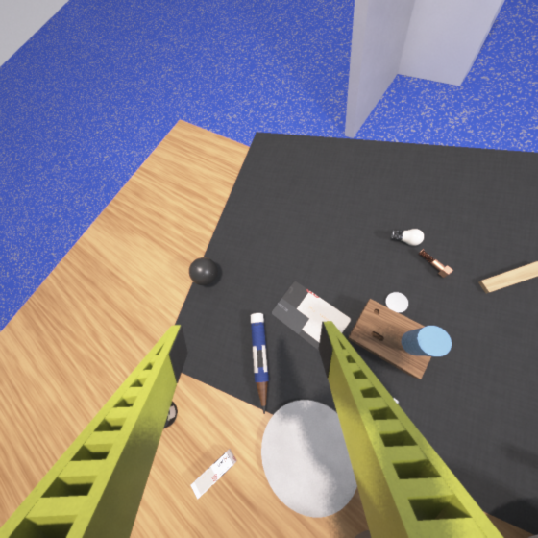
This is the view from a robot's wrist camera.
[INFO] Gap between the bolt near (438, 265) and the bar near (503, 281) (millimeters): 29
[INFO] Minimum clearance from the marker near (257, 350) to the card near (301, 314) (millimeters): 12
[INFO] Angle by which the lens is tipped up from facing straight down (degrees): 23
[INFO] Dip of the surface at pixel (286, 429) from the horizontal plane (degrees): 0
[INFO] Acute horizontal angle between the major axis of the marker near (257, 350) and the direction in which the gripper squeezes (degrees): 86
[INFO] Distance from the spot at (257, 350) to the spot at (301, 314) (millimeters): 70
